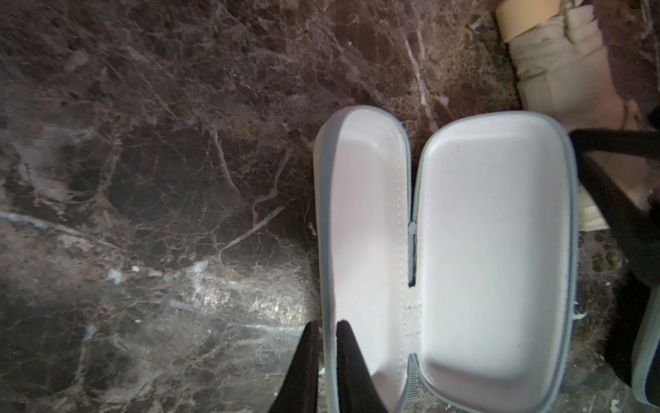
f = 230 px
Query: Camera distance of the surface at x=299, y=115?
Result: 5.7 inches.
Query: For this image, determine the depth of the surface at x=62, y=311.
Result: 5.0 inches.
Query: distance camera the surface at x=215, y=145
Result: 5.3 inches.
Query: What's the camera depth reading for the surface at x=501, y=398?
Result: 5.2 inches.
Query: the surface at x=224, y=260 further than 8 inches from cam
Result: No.
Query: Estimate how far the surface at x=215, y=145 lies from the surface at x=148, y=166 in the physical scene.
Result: 1.4 inches.
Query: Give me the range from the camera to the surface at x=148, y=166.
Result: 5.1 inches.
